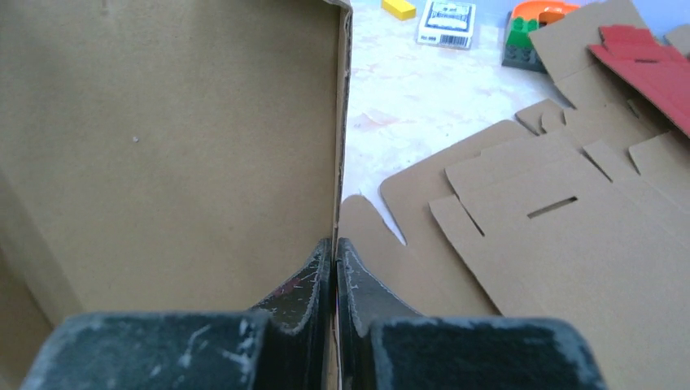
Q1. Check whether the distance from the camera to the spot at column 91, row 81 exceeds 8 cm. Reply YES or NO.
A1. YES

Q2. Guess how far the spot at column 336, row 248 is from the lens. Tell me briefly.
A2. I'd estimate 13.1 cm.

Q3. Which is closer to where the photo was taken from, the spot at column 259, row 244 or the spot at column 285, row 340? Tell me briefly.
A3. That would be the spot at column 285, row 340.

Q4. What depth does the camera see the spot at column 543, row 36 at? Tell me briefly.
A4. 37.2 cm, roughly.

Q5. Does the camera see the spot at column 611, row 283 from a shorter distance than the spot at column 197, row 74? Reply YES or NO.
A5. NO

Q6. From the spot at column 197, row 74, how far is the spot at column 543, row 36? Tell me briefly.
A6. The distance is about 36.8 cm.

